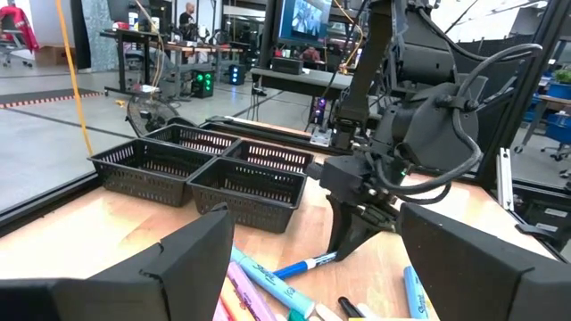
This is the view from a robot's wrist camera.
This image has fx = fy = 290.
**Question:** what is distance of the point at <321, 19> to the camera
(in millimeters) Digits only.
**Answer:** 1306

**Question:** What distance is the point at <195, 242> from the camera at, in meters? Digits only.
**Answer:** 0.075

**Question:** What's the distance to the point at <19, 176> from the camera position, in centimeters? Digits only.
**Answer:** 192.1

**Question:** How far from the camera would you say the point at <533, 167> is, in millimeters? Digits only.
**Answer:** 3656

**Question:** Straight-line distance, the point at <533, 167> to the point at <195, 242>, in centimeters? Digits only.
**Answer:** 478.5

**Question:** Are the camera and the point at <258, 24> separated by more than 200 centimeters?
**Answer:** yes

